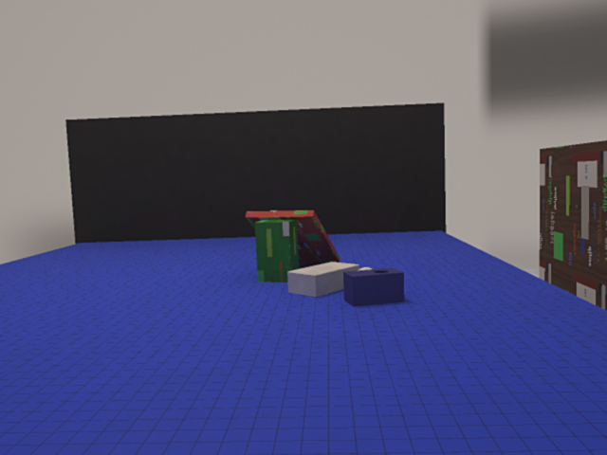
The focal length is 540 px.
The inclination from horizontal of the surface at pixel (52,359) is 0 deg.
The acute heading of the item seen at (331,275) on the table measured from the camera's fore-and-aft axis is 43 deg.
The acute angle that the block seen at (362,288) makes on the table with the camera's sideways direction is 13 deg.
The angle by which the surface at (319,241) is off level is 32 deg.
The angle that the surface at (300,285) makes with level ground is 90 deg.
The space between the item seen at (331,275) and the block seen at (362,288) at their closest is 4.0 centimetres.
